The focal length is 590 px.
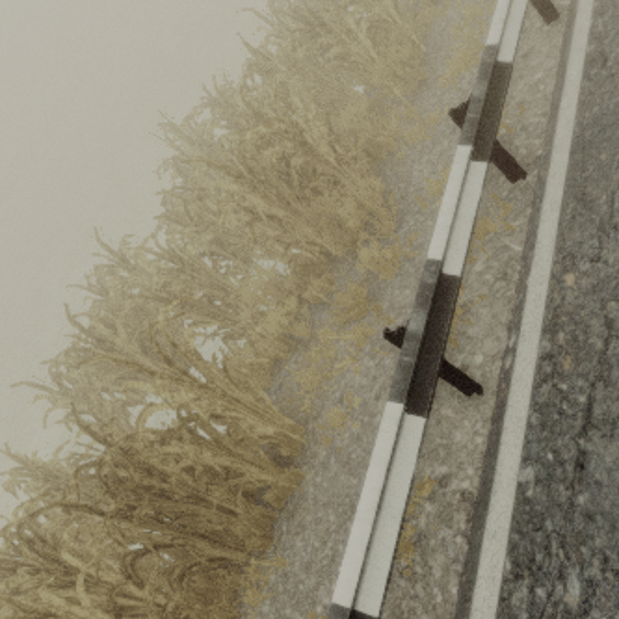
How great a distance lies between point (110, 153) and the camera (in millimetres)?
28275

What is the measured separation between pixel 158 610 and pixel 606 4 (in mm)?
6265

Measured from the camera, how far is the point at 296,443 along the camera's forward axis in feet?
17.6

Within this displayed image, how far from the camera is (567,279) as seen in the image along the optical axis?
383 cm

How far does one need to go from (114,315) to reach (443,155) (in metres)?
4.76

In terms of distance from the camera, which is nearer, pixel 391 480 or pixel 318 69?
pixel 391 480

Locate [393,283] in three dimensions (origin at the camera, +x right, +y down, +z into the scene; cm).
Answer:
(79, -26, 552)

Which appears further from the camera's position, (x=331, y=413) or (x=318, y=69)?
(x=318, y=69)

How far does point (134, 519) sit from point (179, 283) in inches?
132

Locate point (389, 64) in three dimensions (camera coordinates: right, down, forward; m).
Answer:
(0.99, -3.04, 7.11)

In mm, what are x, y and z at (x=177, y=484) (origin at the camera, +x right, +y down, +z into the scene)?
(-1025, 1351, 4822)

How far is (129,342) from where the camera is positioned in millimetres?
7685

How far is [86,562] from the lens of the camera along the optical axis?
483 cm

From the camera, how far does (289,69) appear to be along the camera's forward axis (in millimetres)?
8319

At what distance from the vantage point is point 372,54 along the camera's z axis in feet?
23.1

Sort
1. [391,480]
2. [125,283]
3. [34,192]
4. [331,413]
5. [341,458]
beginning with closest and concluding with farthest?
[391,480] < [341,458] < [331,413] < [125,283] < [34,192]

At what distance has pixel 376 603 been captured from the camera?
3016 mm

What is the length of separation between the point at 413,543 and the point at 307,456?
57.0 inches

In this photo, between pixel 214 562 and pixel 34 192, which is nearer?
pixel 214 562

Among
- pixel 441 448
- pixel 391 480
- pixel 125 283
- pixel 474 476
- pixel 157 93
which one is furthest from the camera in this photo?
pixel 157 93

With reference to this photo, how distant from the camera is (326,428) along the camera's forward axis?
5.21 m
